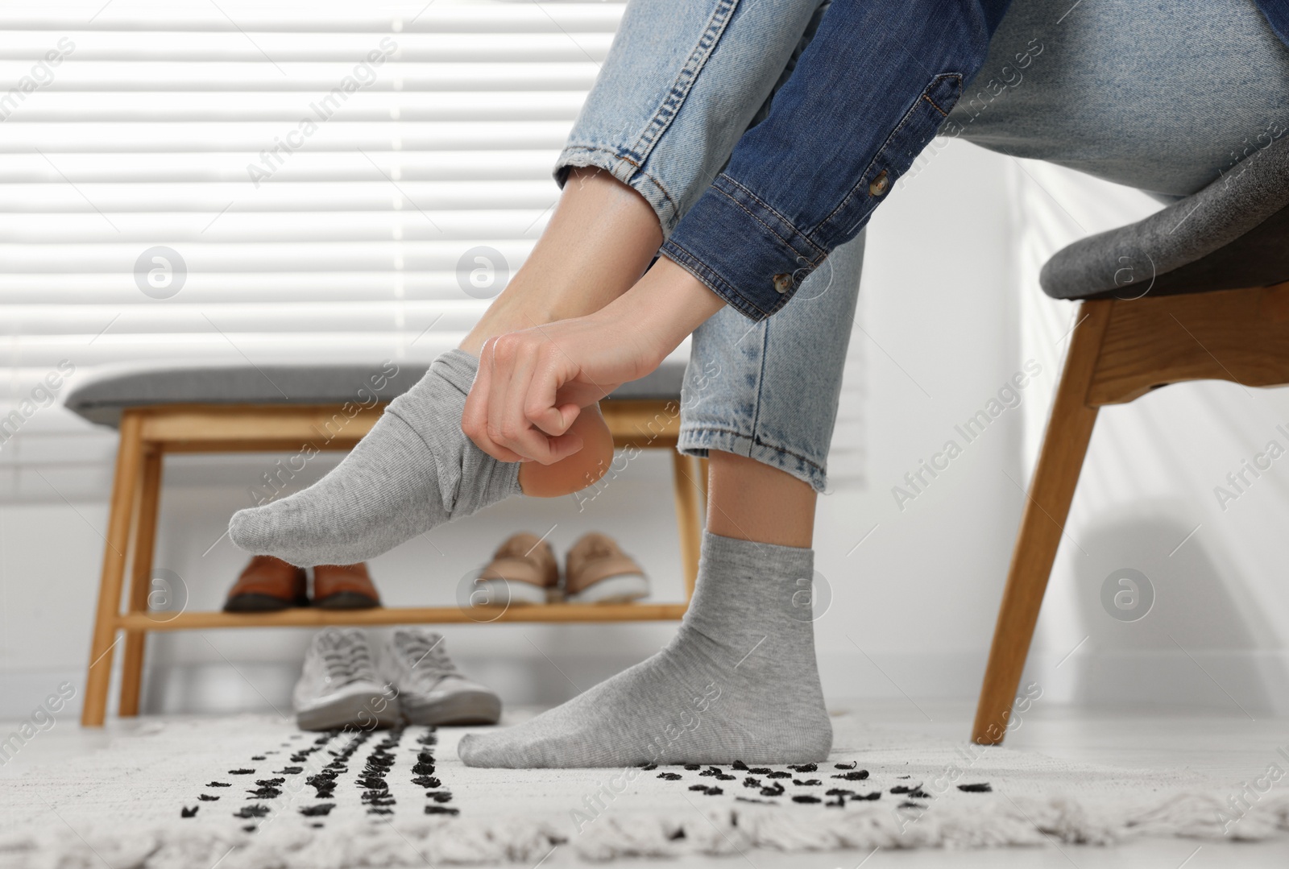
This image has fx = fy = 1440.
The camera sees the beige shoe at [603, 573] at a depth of 183 centimetres.
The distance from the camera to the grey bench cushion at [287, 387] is 177 centimetres.
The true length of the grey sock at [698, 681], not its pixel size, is 28 centimetres.
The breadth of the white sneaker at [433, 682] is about 8 centimetres.
